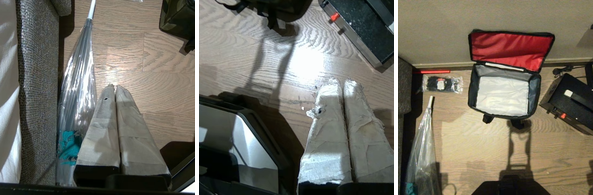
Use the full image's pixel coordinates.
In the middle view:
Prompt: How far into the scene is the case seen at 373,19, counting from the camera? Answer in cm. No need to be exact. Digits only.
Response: 50

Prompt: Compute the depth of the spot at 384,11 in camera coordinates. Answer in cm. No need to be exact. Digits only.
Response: 48

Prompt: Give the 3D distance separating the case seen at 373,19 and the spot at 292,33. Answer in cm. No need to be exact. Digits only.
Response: 29

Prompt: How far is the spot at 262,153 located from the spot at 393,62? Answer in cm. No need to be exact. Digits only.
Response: 49

